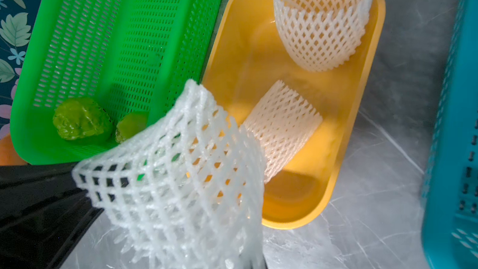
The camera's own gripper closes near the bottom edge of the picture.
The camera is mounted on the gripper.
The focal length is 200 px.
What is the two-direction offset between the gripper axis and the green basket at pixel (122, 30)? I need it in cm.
Left: 23.0 centimeters, up: 10.5 centimeters
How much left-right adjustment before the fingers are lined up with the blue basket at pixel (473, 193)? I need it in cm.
Right: 21.8 centimeters
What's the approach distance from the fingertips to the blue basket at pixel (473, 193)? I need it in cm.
About 9.4 centimeters
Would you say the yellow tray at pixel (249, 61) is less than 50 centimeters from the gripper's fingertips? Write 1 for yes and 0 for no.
1
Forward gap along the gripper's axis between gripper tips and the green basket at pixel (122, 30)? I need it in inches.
About 14.2 inches
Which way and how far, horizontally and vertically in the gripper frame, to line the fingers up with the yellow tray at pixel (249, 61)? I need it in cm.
Right: 0.3 centimeters, up: 6.4 centimeters
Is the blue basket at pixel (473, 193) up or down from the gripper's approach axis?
Down
